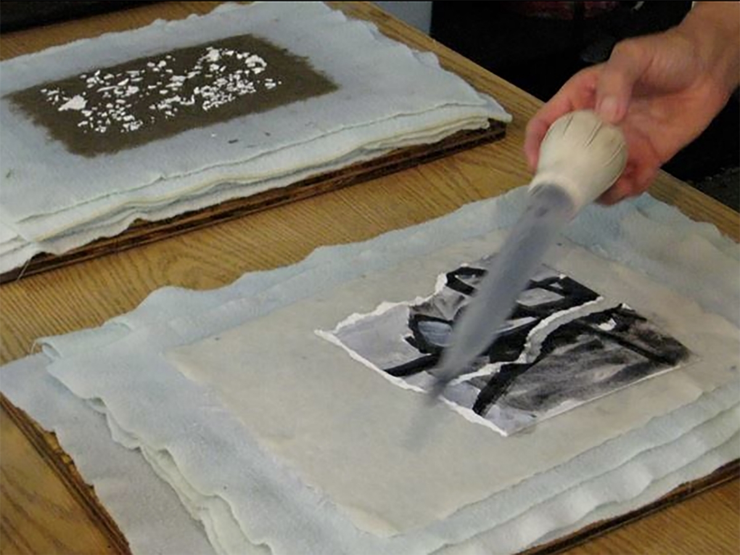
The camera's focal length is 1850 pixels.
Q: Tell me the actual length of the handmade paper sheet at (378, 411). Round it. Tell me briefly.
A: Roughly 36cm at its longest.
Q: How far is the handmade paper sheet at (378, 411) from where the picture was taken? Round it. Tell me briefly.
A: Somewhere near 123cm.
